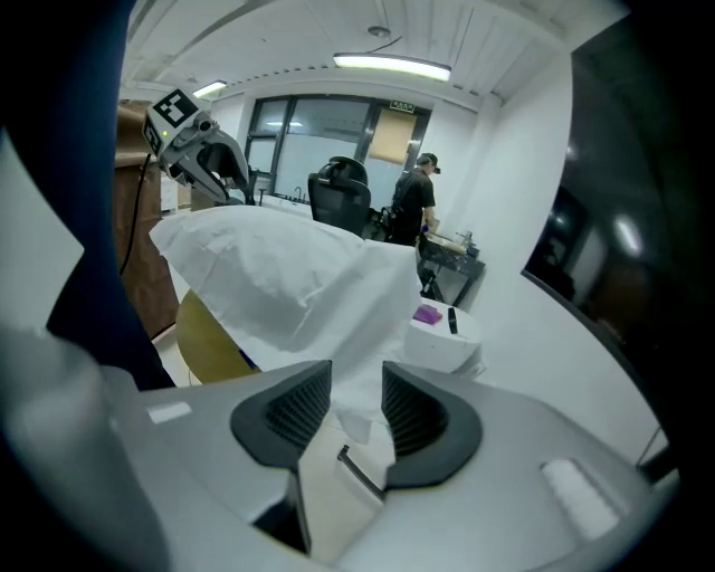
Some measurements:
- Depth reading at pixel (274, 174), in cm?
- About 284 cm.
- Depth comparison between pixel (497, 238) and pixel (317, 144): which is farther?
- Pixel (317, 144).
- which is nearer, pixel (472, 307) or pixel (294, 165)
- Pixel (472, 307).
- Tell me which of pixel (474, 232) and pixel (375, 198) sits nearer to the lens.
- Pixel (474, 232).
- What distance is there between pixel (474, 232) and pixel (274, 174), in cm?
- About 354 cm.
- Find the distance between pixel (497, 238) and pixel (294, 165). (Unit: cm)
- About 336 cm.
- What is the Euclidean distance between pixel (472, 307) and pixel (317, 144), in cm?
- About 333 cm.
